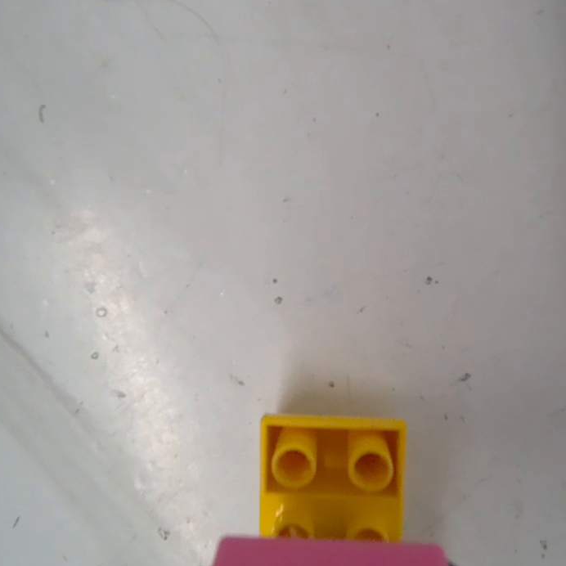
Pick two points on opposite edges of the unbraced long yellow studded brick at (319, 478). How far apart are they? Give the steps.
Physical size ≈ 3.2 cm
Edges: (260, 476), (405, 481)
Size in the image = √((405 − 260)² + (481 − 476)²) = 145 px
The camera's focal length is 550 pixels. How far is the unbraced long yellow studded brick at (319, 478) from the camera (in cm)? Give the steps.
Distance = focal length × physical size ÷ size in the image = 550 × 3.2 ÷ 145 = 12.1 cm
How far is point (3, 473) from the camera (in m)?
0.140
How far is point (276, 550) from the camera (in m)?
0.077
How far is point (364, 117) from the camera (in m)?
0.125
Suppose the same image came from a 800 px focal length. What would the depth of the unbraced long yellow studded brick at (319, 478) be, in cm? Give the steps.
Distance = focal length × physical size ÷ size in the image = 800 × 3.2 ÷ 145 = 17.7 cm
